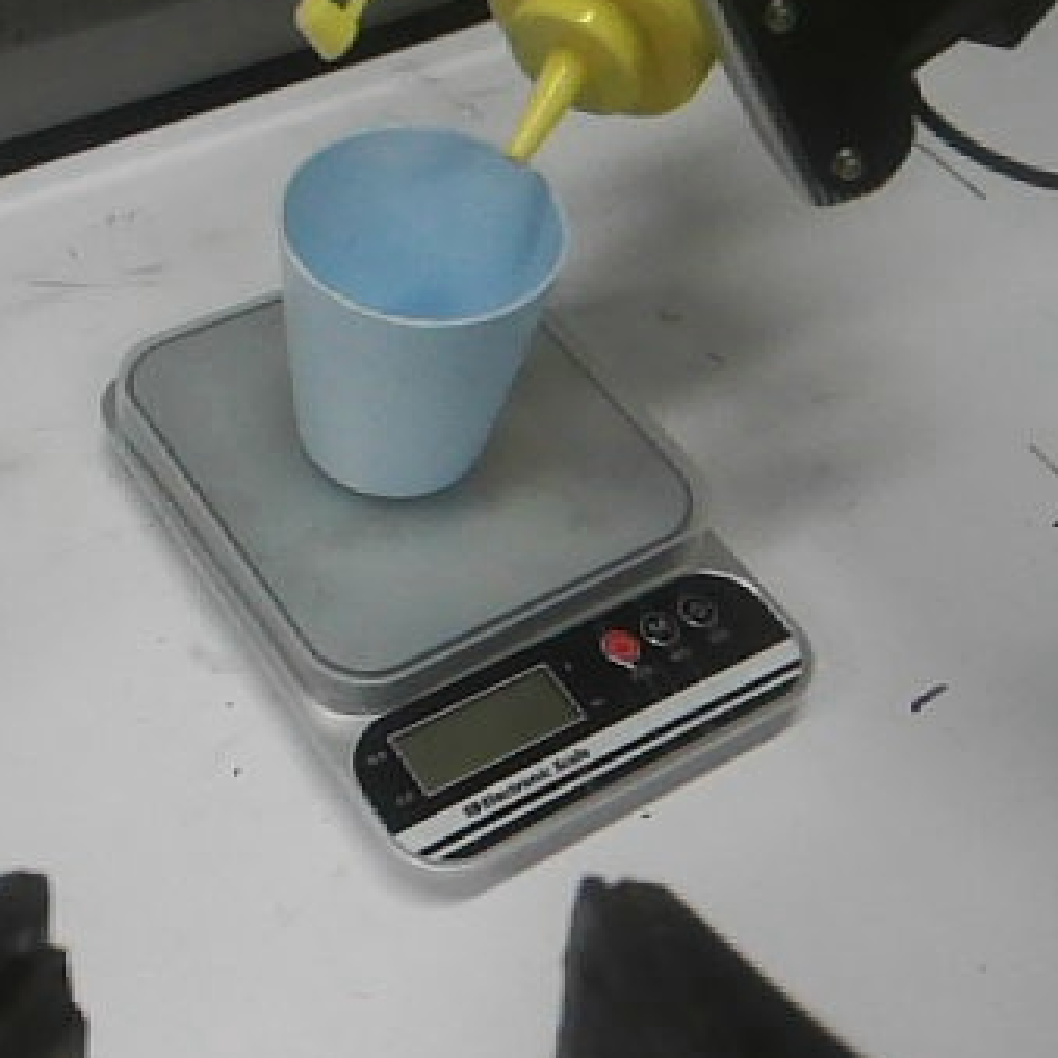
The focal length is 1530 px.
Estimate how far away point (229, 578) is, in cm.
43.9
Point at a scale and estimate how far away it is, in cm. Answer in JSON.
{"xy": [529, 647], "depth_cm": 43.8}
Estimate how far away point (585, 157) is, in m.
0.607
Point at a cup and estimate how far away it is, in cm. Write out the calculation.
Pixel: (422, 241)
Edge pixels: (424, 129), (424, 494)
Size in the image = 494 − 129 = 365 px
Real size ≈ 9.9 cm
Depth = focal length × real size ÷ size in the image = 1530 × 9.9 ÷ 365 = 41.5 cm
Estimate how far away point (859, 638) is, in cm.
47.9
